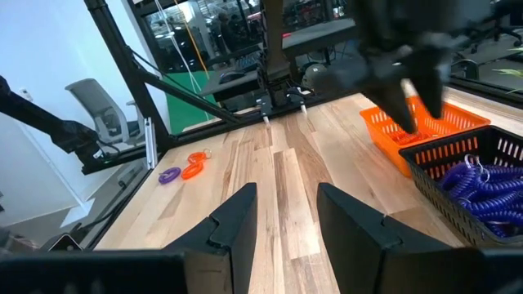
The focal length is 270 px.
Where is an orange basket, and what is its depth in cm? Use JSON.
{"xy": [460, 121], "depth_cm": 35.6}
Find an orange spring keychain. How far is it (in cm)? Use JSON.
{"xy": [197, 158], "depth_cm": 63.8}
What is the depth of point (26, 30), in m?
2.295
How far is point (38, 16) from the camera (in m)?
2.378
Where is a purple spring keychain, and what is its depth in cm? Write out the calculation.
Position in the image: (169, 175)
Edge pixels: (158, 180), (180, 169)
Size in the image = √((180 - 158)² + (180 - 169)²) = 25 px
Actual size ≈ 5.2 cm
Depth = focal length × actual size / size in the image = 270 × 5.2 / 25 = 56.2 cm
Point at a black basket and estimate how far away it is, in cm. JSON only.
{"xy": [487, 142], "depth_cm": 30.8}
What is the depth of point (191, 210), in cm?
44.8
